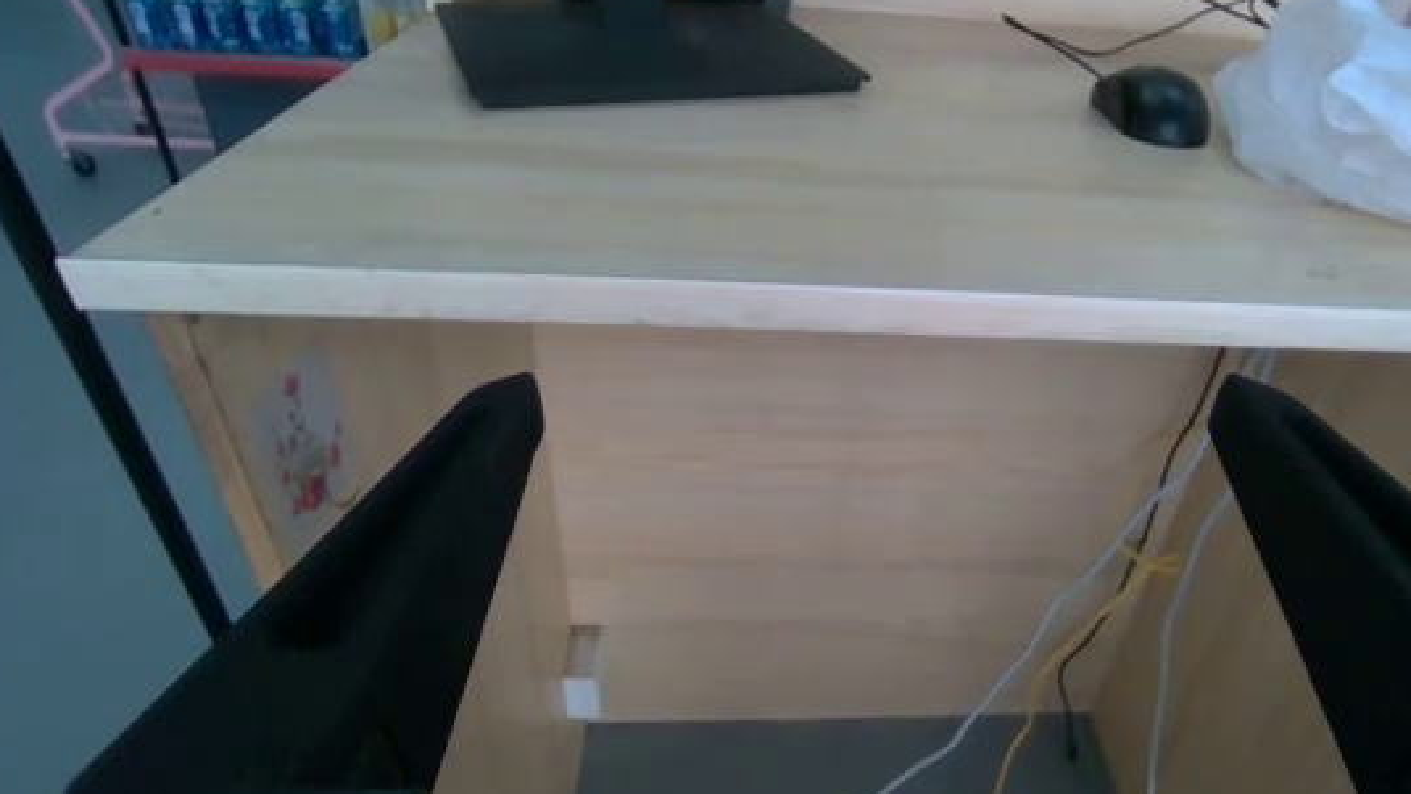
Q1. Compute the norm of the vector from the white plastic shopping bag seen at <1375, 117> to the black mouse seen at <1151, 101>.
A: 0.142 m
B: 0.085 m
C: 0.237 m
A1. A: 0.142 m

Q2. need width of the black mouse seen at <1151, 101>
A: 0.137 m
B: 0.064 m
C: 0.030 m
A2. B: 0.064 m

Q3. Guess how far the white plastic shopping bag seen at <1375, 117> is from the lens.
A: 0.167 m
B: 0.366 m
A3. B: 0.366 m

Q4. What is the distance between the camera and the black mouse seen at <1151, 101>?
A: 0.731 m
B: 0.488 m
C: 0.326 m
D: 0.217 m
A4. B: 0.488 m

